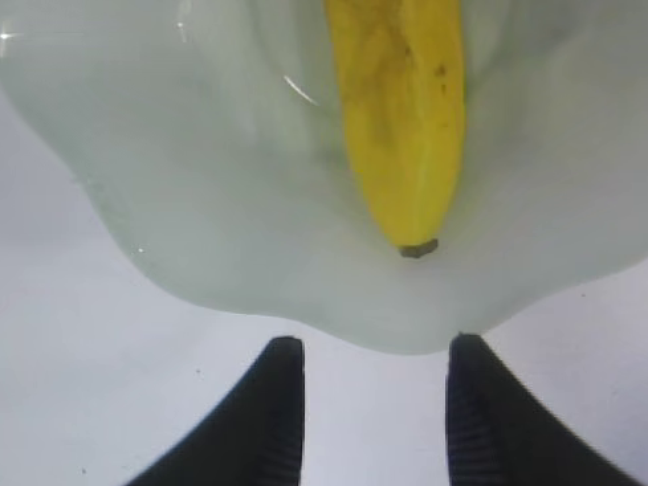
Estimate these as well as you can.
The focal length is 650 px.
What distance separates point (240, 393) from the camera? 10 cm from the camera.
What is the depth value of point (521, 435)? Its depth is about 8 cm.
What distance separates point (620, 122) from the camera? That's 22 cm.
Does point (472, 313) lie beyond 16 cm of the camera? Yes.
